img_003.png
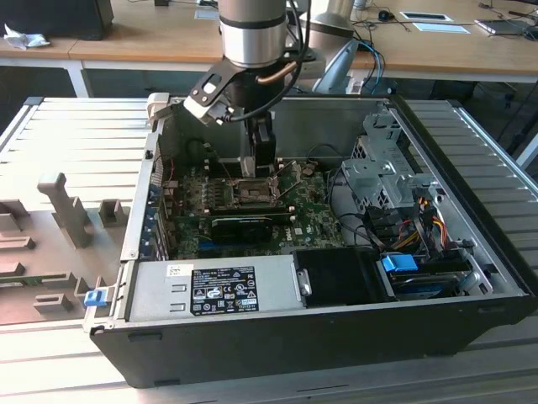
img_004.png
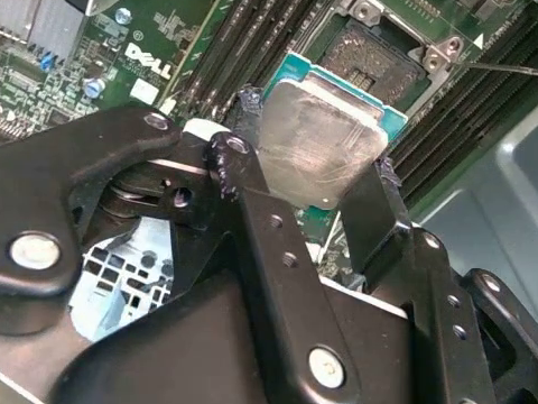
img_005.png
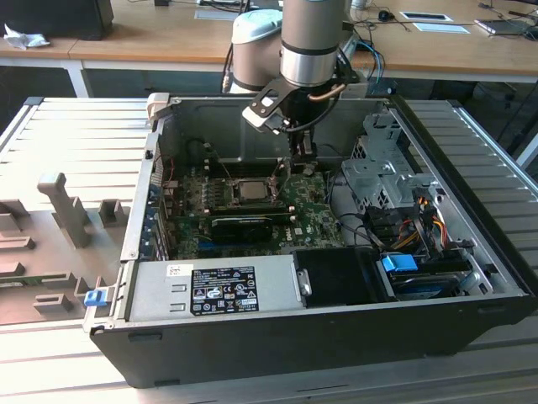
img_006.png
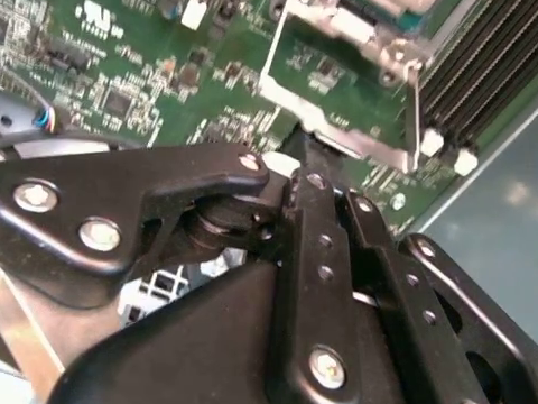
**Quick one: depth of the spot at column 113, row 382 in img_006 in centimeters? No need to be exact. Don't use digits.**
five centimetres

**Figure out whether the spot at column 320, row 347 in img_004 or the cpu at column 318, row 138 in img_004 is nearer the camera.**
the spot at column 320, row 347 in img_004

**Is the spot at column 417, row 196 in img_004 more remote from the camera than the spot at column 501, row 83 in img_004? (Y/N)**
Y

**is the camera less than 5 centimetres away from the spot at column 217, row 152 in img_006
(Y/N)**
N

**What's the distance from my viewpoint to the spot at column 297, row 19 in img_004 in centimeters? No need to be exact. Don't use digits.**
twenty-two centimetres

